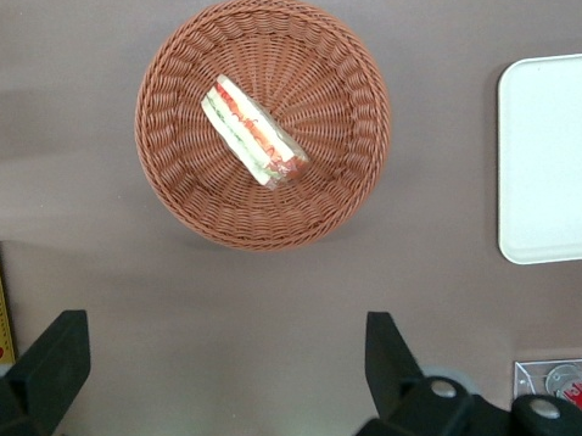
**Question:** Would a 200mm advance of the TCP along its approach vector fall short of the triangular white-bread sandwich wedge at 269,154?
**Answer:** Yes

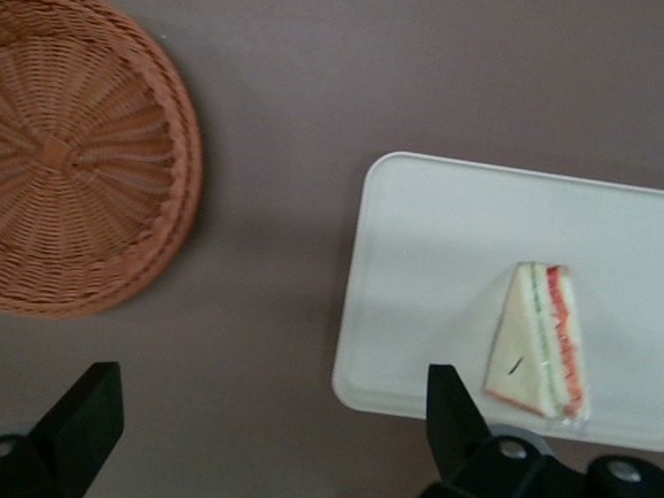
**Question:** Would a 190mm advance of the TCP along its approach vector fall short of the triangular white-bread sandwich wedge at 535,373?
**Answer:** Yes

